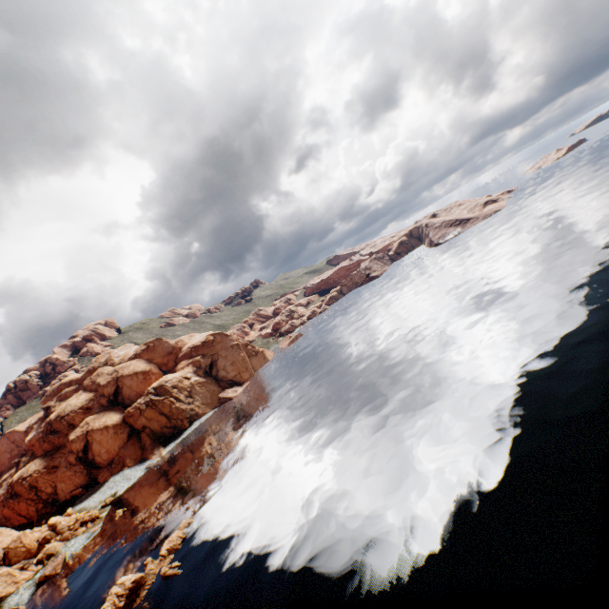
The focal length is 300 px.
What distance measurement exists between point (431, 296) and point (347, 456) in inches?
1887

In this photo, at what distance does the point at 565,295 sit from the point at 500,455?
2805 cm

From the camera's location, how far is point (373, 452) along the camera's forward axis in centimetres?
3425

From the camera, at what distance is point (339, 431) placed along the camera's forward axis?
42.0 metres

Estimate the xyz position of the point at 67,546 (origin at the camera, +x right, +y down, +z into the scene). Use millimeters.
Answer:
(-44613, 45507, 57219)

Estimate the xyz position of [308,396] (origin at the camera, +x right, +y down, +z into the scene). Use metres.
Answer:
(0.84, 17.92, 59.44)

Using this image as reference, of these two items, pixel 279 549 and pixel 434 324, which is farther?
pixel 434 324

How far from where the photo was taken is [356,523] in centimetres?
2702

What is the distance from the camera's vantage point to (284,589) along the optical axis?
25.2m

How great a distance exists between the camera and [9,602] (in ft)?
162

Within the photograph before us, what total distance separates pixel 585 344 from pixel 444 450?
1812 centimetres

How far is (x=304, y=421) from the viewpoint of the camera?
167 feet

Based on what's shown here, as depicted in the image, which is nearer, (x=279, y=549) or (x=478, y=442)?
(x=478, y=442)

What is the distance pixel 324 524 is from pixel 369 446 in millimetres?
9706

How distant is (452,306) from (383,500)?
138 ft

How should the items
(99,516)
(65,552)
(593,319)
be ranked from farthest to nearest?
(99,516), (65,552), (593,319)

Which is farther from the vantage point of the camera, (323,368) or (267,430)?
(323,368)

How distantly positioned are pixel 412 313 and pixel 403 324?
5268mm

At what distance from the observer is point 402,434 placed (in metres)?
34.2

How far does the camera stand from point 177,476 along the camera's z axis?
198ft

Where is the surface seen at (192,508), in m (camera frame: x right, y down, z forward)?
(-16.76, 30.60, 45.66)

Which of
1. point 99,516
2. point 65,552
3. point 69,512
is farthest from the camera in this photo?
point 69,512

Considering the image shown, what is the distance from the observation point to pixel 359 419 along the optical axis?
138 ft
